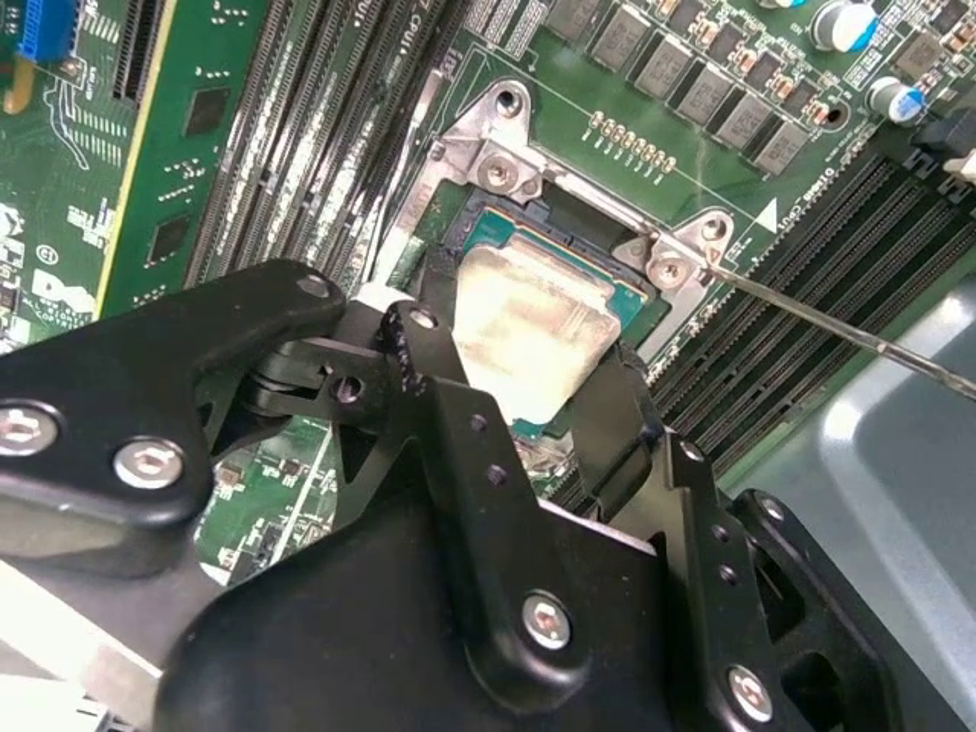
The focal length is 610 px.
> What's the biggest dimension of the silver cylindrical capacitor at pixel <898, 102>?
11 millimeters
